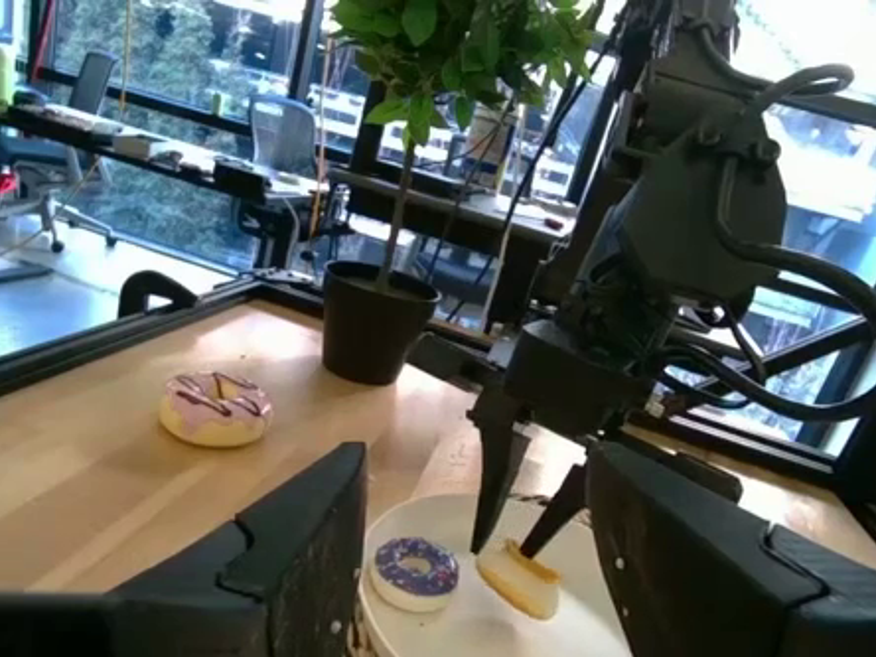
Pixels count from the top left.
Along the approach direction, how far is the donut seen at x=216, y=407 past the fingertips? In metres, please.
0.299

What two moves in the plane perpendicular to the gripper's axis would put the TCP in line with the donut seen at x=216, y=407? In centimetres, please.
left: 14.1, down: 12.1

